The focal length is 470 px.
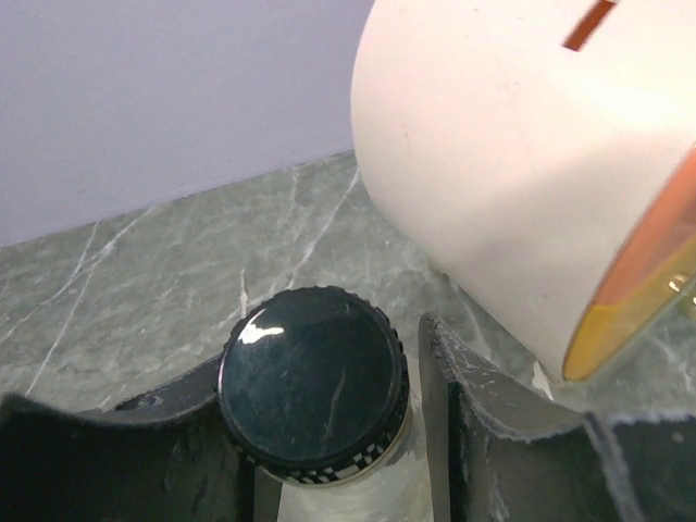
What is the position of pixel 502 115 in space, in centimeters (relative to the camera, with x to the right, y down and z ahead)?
(6.1, -5.7, 18.1)

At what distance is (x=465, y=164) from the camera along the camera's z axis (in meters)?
0.201

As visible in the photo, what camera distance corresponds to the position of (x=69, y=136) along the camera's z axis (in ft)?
1.496

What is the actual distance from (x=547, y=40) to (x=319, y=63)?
11.51 inches

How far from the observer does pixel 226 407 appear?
0.075m

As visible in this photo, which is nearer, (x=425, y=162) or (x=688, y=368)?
(x=425, y=162)

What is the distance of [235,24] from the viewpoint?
39.2 cm

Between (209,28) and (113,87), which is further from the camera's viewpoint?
(113,87)

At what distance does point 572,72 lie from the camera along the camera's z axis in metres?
0.161

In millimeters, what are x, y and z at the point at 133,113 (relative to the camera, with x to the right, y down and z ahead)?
(-197, -136, 445)

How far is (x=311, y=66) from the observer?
1.405ft

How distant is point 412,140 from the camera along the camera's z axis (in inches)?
8.93

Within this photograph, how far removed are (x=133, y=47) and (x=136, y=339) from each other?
25.0cm

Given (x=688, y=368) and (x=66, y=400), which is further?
(x=66, y=400)

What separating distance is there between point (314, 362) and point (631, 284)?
0.137 metres

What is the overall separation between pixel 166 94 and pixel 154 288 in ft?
0.591

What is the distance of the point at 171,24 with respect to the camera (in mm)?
387
